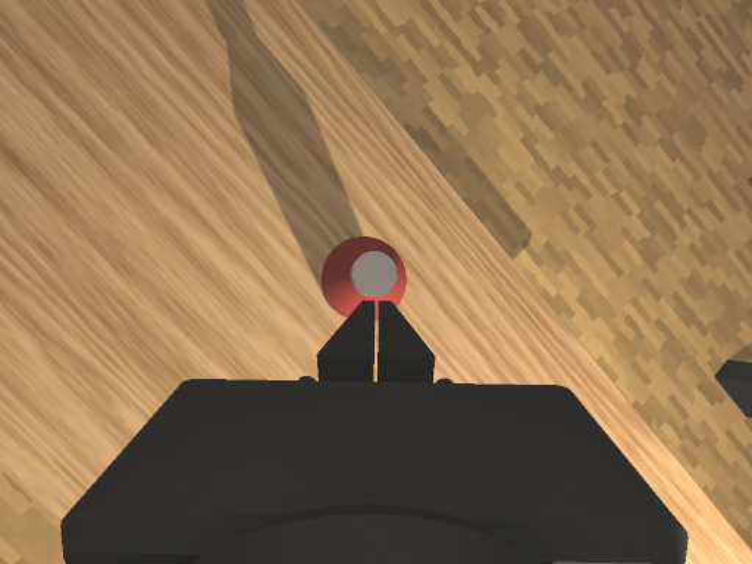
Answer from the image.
* **gripper translation to the point at 307,59:** left by 3.3 in, up by 6.8 in and forward by 12.0 in
* **pre-approach fingertip alignment for the point at 34,149:** left by 13.7 in and up by 2.9 in
* **the point at 435,241 left or right of hand:** right
* **gap fingertips the bottle seen at 364,275:** 2.2 in
